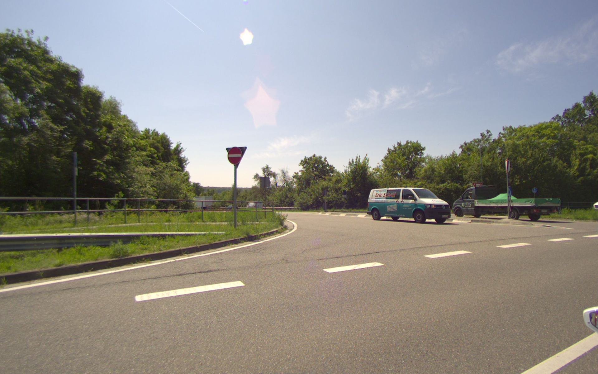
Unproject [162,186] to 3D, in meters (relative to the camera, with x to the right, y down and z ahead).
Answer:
(-14.59, -0.26, 32.23)

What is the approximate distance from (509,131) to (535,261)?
44.8 meters

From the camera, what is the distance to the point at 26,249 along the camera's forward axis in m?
6.00

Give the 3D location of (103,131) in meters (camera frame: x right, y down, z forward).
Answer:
(-15.25, -4.27, 23.66)

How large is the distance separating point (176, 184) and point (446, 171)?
32666 millimetres

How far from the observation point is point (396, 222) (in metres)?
15.1

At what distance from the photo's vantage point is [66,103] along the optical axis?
70.7 feet

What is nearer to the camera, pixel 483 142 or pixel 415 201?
pixel 415 201

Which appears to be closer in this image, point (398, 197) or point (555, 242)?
point (555, 242)

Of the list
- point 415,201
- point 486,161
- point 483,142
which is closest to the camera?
point 415,201

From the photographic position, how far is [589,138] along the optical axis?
128ft

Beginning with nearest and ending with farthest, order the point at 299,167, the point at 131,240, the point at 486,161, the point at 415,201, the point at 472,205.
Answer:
1. the point at 131,240
2. the point at 415,201
3. the point at 472,205
4. the point at 486,161
5. the point at 299,167

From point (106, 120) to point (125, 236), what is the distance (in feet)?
73.5

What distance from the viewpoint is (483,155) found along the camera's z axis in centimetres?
3959

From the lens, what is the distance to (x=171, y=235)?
321 inches

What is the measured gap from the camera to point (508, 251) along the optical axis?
7.54 metres

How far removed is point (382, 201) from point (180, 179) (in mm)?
25150

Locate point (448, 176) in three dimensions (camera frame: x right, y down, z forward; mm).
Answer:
(18416, -1503, 38306)

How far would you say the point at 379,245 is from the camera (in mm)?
8071

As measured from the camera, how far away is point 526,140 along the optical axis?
37.7m

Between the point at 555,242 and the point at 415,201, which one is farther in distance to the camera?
the point at 415,201

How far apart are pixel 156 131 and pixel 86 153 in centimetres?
2111

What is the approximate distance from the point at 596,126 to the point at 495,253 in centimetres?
5098
